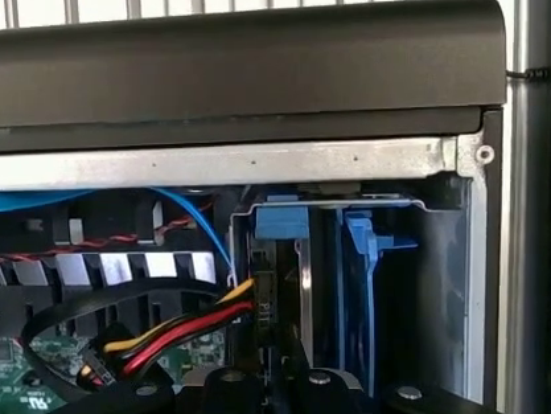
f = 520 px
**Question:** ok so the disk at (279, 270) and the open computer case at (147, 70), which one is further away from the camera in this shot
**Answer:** the disk

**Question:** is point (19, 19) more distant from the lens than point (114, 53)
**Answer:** yes

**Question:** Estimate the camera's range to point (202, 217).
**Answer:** approx. 206 millimetres

